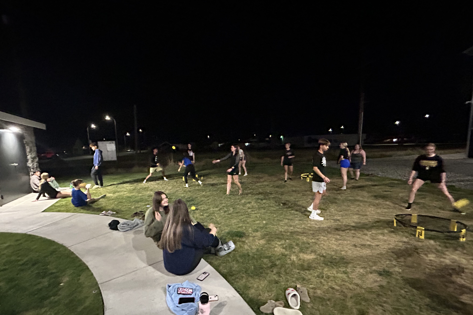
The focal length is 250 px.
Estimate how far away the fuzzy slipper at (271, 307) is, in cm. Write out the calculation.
Edges: (261, 311), (282, 301)
Actual span parallel to the image plane ≈ 32.3 cm
Apparent span = √((282 - 261)² + (311 - 301)²) = 23 px
Depth = focal length · actual span / apparent span = 250 · 32.3 / 23 = 351.1 cm
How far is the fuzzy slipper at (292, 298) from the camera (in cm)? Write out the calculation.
Edges: (288, 288), (298, 309)
Actual span parallel to the image plane ≈ 32.0 cm
Apparent span = √((298 - 288)² + (309 - 288)²) = 23 px
Depth = focal length · actual span / apparent span = 250 · 32.0 / 23 = 347.8 cm
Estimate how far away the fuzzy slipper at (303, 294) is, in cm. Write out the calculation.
Edges: (299, 284), (307, 302)
Actual span parallel to the image plane ≈ 29.0 cm
Apparent span = √((307 - 299)² + (302 - 284)²) = 20 px
Depth = focal length · actual span / apparent span = 250 · 29.0 / 20 = 362.5 cm
